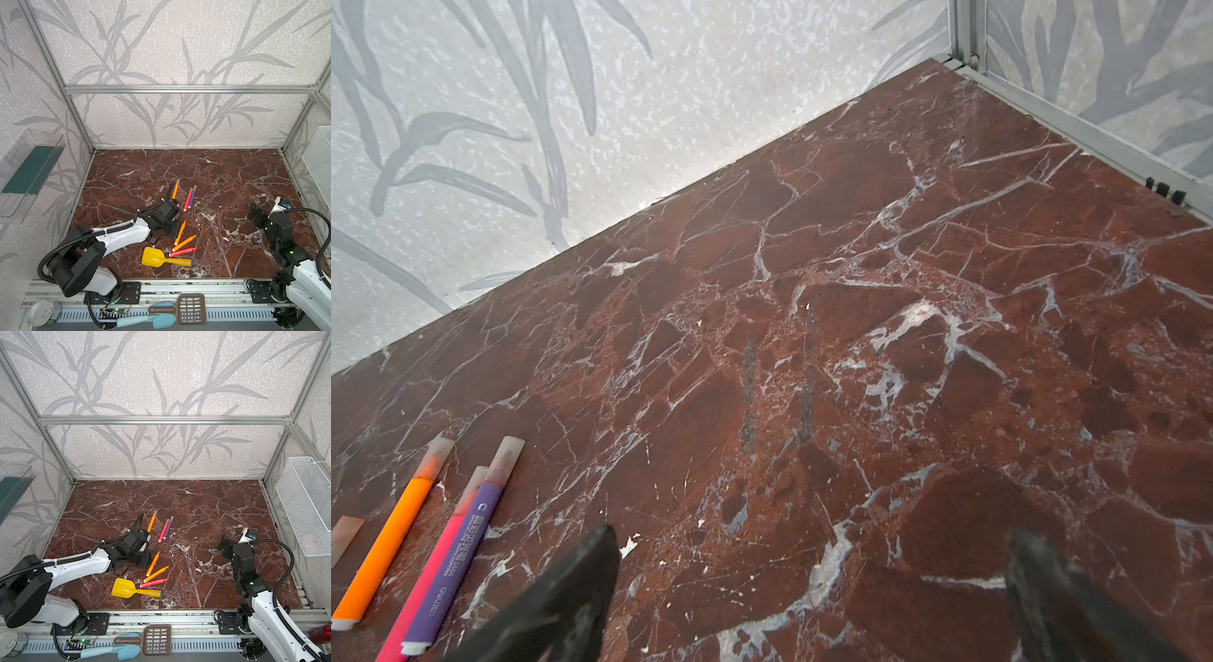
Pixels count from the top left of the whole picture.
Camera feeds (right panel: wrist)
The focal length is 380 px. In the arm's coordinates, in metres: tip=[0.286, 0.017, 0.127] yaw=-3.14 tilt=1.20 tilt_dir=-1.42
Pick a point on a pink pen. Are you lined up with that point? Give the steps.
Pink pen: pixel (431, 576)
Going straight down, the gripper lands at: (893, 604)
Offset right in the picture ≈ -0.315 m
Offset up in the picture ≈ 0.025 m
Picture right, in the arm's axes = (cos(yaw), sin(yaw)) = (cos(-3.14), sin(-3.14)) = (-1.000, -0.002)
Picture up, in the arm's axes = (-sin(yaw), cos(yaw)) = (0.002, -1.000)
Move = offset right × picture right + offset up × picture up = -0.315 × (-1.000, -0.002) + 0.025 × (0.002, -1.000) = (0.315, -0.024) m
Goal = tip + move = (0.286, 0.017) + (0.315, -0.024) = (0.601, -0.007) m
Length of the move = √(0.315² + (-0.024)²) = 0.316 m
Lined up (within 0.02 m)? 0.316 ≥ 0.02, so no
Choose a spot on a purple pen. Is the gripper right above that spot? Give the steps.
Purple pen: pixel (467, 541)
Going straight down, the gripper lands at: (893, 604)
Offset right in the picture ≈ -0.300 m
Offset up in the picture ≈ 0.045 m
Picture right, in the arm's axes = (cos(yaw), sin(yaw)) = (cos(-3.14), sin(-3.14)) = (-1.000, -0.002)
Picture up, in the arm's axes = (-sin(yaw), cos(yaw)) = (0.002, -1.000)
Move = offset right × picture right + offset up × picture up = -0.300 × (-1.000, -0.002) + 0.045 × (0.002, -1.000) = (0.300, -0.044) m
Goal = tip + move = (0.286, 0.017) + (0.300, -0.044) = (0.586, -0.027) m
Length of the move = √(0.300² + (-0.044)²) = 0.303 m
Lined up (within 0.02 m)? 0.303 ≥ 0.02, so no
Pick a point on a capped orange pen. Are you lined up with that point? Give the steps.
Capped orange pen: pixel (385, 547)
Going straight down, the gripper lands at: (893, 604)
Offset right in the picture ≈ -0.391 m
Offset up in the picture ≈ 0.048 m
Picture right, in the arm's axes = (cos(yaw), sin(yaw)) = (cos(-3.14), sin(-3.14)) = (-1.000, -0.002)
Picture up, in the arm's axes = (-sin(yaw), cos(yaw)) = (0.002, -1.000)
Move = offset right × picture right + offset up × picture up = -0.391 × (-1.000, -0.002) + 0.048 × (0.002, -1.000) = (0.391, -0.047) m
Goal = tip + move = (0.286, 0.017) + (0.391, -0.047) = (0.677, -0.030) m
Length of the move = √(0.391² + (-0.047)²) = 0.394 m
Lined up (within 0.02 m)? 0.394 ≥ 0.02, so no
